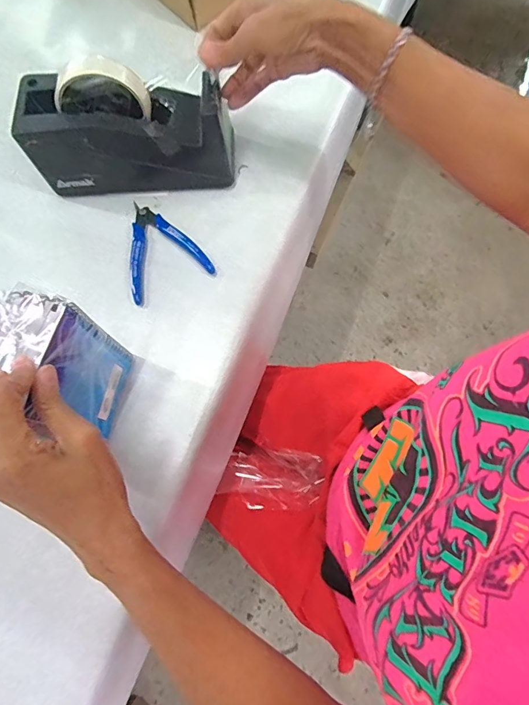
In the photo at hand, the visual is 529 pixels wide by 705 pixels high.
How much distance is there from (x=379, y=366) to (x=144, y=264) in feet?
1.035

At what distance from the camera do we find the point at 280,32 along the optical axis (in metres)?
0.339

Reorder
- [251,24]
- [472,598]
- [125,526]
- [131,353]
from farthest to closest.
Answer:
[131,353] → [251,24] → [125,526] → [472,598]

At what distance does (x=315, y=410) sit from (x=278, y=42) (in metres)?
0.386

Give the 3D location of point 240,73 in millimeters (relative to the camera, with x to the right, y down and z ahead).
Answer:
(-24, -270, 417)

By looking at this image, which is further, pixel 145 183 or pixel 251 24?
pixel 145 183

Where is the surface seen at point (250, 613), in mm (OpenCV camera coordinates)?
(-33, 636, 1030)

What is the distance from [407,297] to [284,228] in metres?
0.895

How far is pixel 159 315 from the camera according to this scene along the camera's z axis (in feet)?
1.423

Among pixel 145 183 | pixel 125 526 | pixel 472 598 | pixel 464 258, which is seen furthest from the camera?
pixel 464 258

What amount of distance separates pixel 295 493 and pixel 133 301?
0.988ft

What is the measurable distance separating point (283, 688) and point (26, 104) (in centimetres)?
54.5

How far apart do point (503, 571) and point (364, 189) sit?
4.299ft

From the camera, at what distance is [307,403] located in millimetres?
554

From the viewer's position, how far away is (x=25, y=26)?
0.570 m

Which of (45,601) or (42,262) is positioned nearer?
(45,601)

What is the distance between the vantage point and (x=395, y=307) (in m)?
1.251

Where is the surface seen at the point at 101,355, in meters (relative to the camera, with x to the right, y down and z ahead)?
(-0.135, 0.003, 0.354)

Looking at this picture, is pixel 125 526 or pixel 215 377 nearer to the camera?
pixel 125 526

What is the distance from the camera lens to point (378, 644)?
0.808 feet

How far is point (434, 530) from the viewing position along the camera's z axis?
0.791ft

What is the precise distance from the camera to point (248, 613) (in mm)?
1028

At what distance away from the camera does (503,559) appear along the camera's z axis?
195 millimetres
